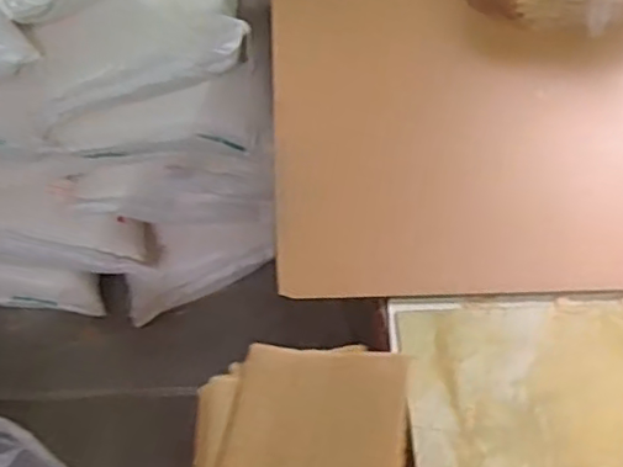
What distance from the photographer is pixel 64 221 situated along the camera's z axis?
5.112 feet

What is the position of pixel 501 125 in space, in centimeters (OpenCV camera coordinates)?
(29.0, -16.4, 110.2)

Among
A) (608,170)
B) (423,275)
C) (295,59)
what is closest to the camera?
(423,275)

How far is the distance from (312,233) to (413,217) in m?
0.146

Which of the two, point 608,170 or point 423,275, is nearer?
point 423,275

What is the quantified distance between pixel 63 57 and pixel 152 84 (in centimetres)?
15.4

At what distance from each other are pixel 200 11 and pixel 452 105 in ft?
1.565

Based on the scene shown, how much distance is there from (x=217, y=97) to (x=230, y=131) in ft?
0.224

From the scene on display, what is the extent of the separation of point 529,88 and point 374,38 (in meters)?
0.287

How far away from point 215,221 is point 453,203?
28.24 inches

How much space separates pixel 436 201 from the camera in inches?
39.64

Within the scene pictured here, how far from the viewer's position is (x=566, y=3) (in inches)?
47.46

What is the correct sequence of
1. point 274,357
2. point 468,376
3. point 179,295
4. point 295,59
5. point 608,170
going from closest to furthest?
1. point 274,357
2. point 468,376
3. point 608,170
4. point 295,59
5. point 179,295

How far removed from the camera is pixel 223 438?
0.485 metres

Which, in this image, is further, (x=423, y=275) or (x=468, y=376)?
(x=423, y=275)

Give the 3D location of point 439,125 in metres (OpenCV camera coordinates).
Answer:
(0.195, -0.163, 1.096)

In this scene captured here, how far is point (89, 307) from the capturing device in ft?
5.570

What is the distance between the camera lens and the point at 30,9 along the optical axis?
1.247 metres

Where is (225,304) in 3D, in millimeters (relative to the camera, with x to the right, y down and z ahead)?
(-198, 168, 1725)

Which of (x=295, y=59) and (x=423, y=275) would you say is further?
(x=295, y=59)

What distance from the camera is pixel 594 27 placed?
121.5 centimetres

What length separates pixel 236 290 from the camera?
1.714 metres

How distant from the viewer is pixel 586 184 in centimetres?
102.8
